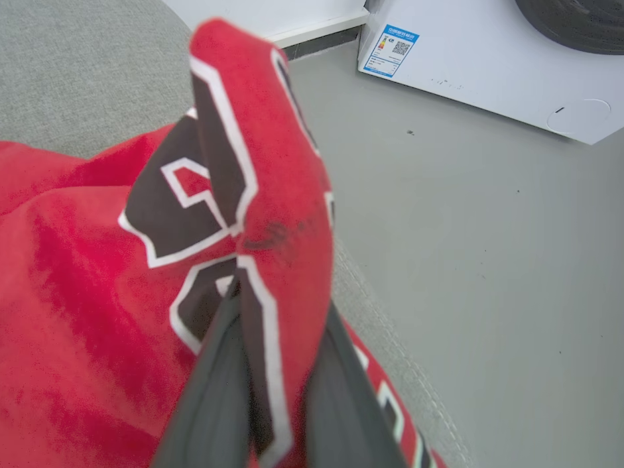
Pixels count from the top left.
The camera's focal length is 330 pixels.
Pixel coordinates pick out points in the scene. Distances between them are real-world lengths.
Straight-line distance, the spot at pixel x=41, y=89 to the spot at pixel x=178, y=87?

Approx. 3.1 inches.

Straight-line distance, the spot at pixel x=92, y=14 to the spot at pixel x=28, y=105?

Approx. 3.9 inches.

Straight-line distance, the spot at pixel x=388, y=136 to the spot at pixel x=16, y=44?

Approx. 26.6 inches.

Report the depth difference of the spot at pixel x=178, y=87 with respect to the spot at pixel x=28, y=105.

Approx. 1.6 inches.

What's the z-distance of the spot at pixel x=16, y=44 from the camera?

Approx. 6.8 inches.

